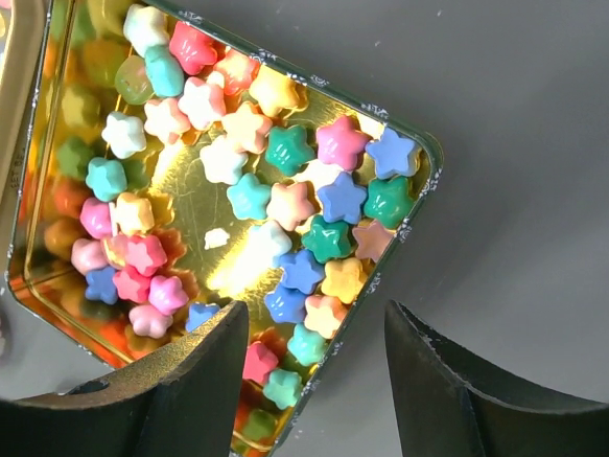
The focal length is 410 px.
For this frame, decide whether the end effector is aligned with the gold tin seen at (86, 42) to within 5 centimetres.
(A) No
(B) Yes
(A) No
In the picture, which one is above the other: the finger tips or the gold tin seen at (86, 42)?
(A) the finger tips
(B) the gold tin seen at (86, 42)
(B) the gold tin seen at (86, 42)
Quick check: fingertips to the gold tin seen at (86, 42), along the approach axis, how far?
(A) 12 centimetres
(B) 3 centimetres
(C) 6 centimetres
(A) 12 centimetres
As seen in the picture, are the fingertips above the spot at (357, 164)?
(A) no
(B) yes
(A) no
